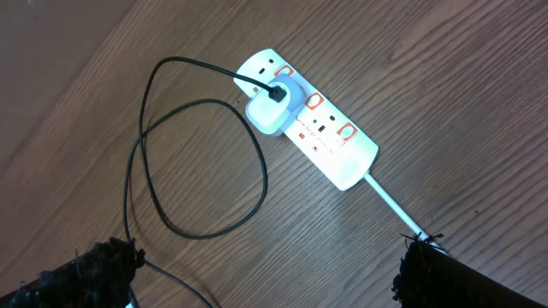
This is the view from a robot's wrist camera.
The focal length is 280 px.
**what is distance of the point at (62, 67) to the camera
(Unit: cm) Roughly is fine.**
48 centimeters

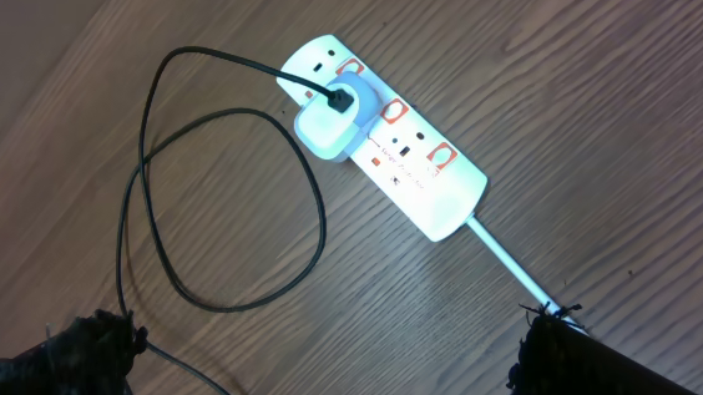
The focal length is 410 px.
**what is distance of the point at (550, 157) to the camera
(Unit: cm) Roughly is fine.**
32 centimeters

